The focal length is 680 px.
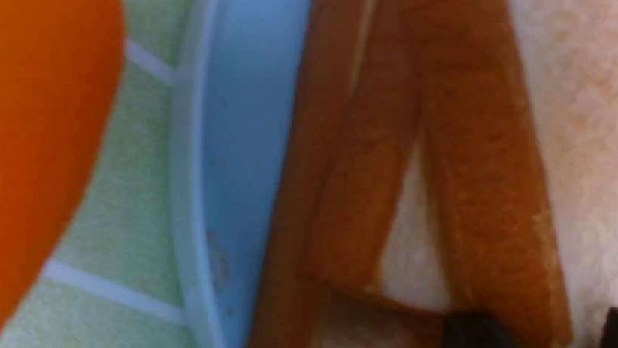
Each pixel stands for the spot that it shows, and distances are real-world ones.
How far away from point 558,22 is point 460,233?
1.44 inches

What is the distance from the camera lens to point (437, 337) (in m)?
0.14

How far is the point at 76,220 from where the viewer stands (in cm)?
11.1

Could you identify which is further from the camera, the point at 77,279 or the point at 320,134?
the point at 320,134

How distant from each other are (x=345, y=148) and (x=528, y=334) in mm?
44

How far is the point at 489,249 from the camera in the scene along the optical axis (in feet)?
0.36

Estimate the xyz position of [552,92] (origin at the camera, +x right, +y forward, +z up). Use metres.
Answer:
(0.038, 0.108, 0.013)

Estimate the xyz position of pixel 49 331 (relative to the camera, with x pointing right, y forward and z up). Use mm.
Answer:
(-41, 106, -25)

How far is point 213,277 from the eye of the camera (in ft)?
0.39

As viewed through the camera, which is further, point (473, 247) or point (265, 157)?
point (265, 157)

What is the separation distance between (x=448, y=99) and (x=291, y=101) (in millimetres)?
42

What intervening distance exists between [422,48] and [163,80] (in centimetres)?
4.8

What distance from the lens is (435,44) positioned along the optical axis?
0.356 feet

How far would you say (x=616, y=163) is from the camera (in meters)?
0.12

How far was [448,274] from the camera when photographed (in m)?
0.12

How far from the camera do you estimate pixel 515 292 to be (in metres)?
0.11

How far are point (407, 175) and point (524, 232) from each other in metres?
0.02

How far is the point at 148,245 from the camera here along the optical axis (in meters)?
0.12

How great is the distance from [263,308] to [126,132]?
0.04 meters

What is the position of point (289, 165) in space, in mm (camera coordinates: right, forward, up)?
(-4, 136, 2)
